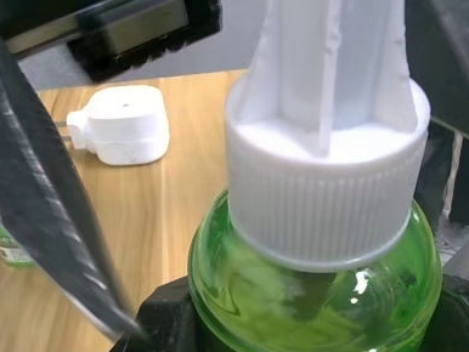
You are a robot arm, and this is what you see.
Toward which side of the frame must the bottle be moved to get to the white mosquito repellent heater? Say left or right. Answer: Left
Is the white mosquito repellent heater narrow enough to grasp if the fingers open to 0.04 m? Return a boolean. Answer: False
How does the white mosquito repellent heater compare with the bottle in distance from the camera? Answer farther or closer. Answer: Farther
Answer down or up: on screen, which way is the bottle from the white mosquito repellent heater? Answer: Down
